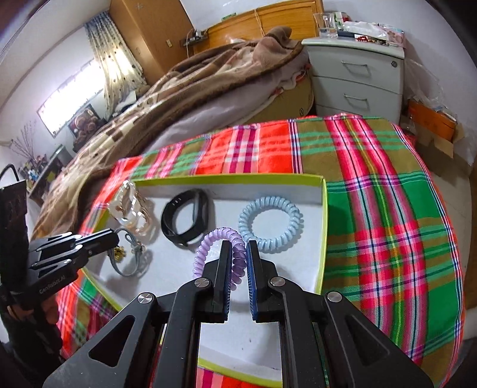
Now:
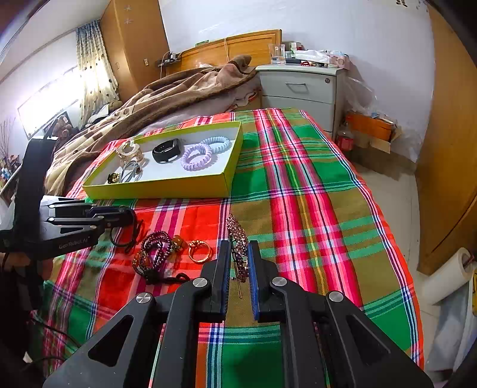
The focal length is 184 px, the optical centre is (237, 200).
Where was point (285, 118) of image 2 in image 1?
[381, 148]
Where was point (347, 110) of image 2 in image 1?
[408, 98]
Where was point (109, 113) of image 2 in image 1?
[136, 101]
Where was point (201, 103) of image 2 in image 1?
[238, 90]
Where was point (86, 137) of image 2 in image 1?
[107, 135]
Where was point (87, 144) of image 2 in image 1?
[106, 146]
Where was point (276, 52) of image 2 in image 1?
[325, 23]
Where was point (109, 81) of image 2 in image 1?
[133, 66]
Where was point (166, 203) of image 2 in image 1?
hidden
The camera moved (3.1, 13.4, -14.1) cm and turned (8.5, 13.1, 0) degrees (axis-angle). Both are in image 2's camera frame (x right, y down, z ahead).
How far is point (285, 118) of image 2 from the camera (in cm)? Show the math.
Same point in image 1: (381, 148)
Lens distortion: too large to triangulate
Estimated depth ~ 34.6 cm
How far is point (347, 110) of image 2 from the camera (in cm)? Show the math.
Same point in image 1: (408, 98)
Lens distortion: too large to triangulate
Estimated depth ~ 82.6 cm
